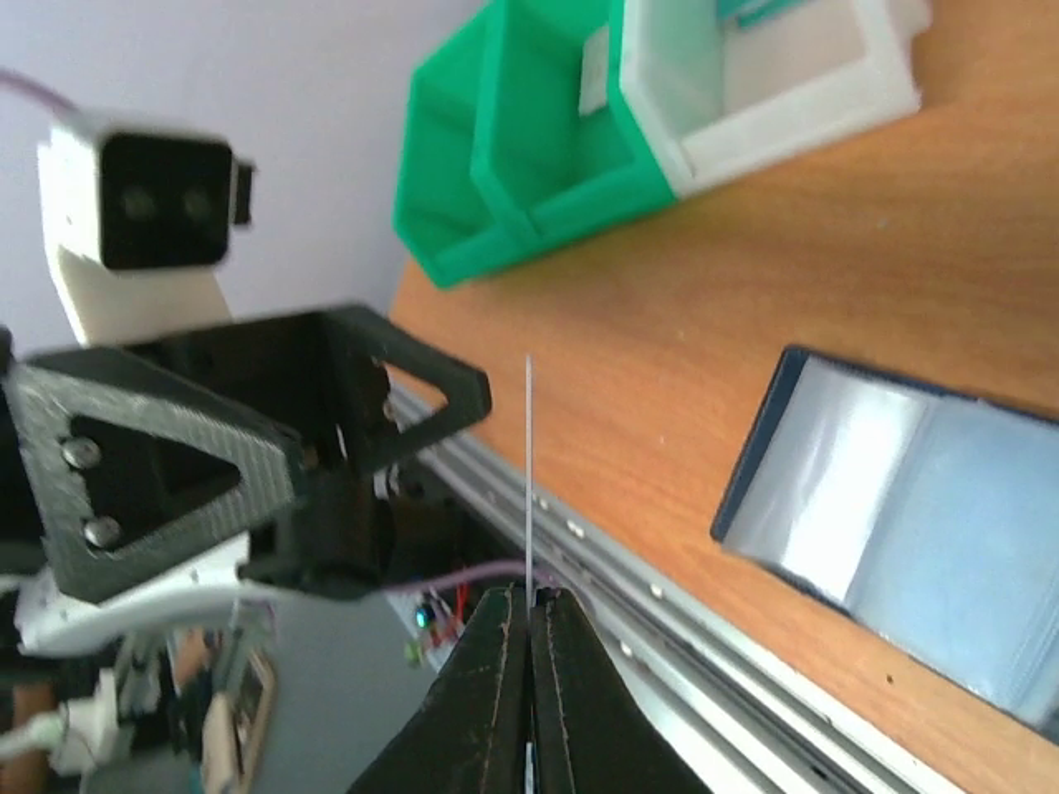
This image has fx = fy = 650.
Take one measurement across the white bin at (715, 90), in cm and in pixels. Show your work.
True size ≈ 12.9 cm
Opposite edges: (626, 98), (919, 98)
Size in pixels = 919 - 626 = 293 px
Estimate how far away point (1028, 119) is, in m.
0.255
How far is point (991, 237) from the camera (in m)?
0.257
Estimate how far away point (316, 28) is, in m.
0.608
